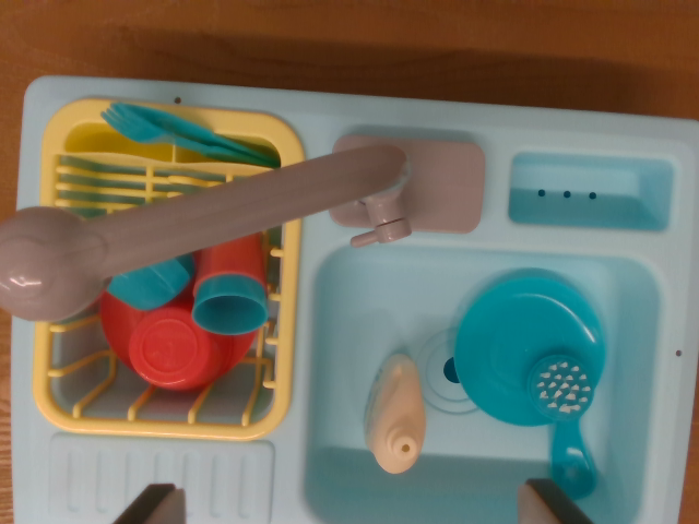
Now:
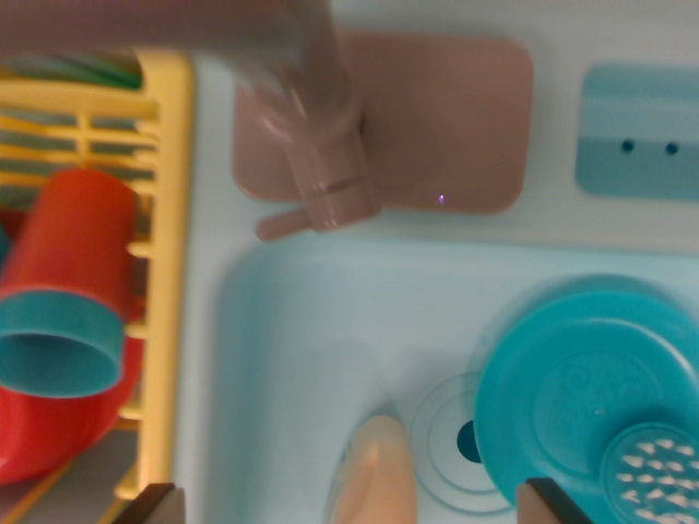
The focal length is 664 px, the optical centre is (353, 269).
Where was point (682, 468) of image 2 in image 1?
[573, 378]
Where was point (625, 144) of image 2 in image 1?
[539, 192]
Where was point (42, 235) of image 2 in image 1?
[221, 245]
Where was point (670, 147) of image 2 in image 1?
[565, 194]
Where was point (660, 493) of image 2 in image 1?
[560, 393]
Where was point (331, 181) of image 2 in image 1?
[390, 219]
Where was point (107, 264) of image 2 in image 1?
[256, 261]
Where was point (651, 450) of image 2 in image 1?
[556, 369]
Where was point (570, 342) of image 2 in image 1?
[510, 308]
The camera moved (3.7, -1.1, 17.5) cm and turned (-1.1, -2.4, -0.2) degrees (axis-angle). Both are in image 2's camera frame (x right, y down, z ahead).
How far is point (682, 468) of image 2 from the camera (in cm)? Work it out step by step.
Match in image 1: (573, 378)
Lens distortion: small
With the camera's turn undone = (573, 378) rotated by (1.1, 2.4, 0.2) degrees = (603, 367)
Parallax in y = 367 - 468 = -101 px
Pixels from centre = 367 - 269 = 98 px
Depth = (focal length * move down - pixels from centre * move ahead) / parallax = (664 * (-1.1) - 98 * 17.5) / (-101) = (-730.4 - 1715) / (-101) = -2445.4 / (-101) = 24.2 cm
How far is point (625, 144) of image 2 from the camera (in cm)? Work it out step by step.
Match in image 1: (539, 192)
Lens distortion: small
With the camera's turn undone = (539, 192) rotated by (1.1, 2.4, 0.2) degrees = (570, 179)
Parallax in x = 570 - 625 = -55 px
Pixels from centre = 570 - 353 = 217 px
Depth = (focal length * move right - pixels from centre * move ahead) / parallax = (664 * 3.7 - 217 * 17.5) / (-55) = (2456.8 - 3797.5) / (-55) = -1340.7 / (-55) = 24.4 cm
